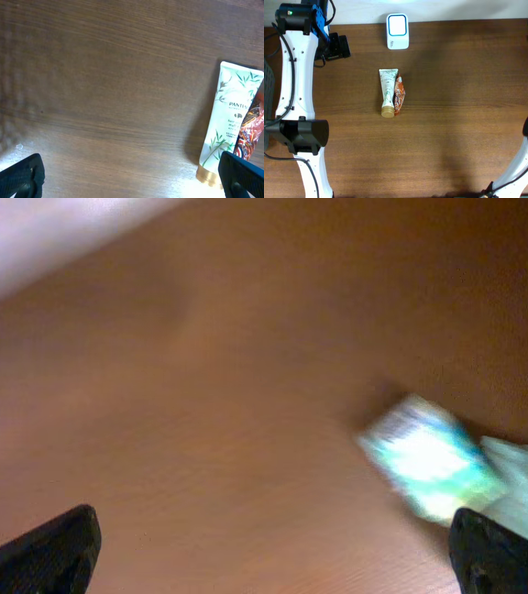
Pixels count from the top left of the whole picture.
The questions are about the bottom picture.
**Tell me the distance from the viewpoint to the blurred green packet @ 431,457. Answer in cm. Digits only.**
28.3

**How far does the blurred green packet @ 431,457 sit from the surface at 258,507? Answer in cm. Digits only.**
14.7

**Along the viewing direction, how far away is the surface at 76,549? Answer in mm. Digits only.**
86

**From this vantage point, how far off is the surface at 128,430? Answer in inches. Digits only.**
12.4

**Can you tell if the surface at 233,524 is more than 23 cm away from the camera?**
Yes.

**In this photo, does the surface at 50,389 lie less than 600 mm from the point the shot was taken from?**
Yes.

